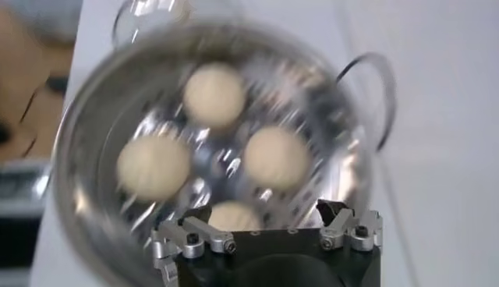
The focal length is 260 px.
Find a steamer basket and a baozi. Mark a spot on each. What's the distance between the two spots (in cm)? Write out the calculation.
Steamer basket: pixel (86, 132), depth ≈ 26.5 cm
Baozi: pixel (214, 93), depth ≈ 29.8 cm
Difference across the image ≈ 13.7 cm
Depth difference = 29.8 - 26.5 = 3.3 cm
Straight-line distance = √(difference across the image² + depth difference²) = √(13.7² + 3.3²) = 14.1 cm
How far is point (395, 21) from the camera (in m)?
0.655
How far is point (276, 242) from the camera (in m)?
0.154
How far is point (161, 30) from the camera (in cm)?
29.0
